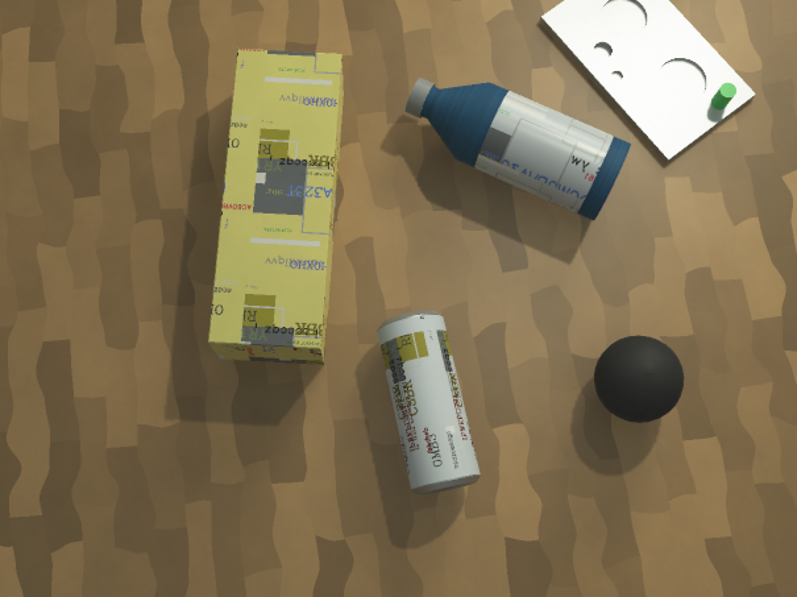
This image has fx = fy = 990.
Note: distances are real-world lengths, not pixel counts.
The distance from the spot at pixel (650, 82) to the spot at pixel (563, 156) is 0.140m.
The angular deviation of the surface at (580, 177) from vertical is 54°.
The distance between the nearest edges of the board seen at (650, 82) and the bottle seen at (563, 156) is 0.037m.
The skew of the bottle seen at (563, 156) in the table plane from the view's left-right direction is 25°.
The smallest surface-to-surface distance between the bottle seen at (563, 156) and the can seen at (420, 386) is 0.124m.
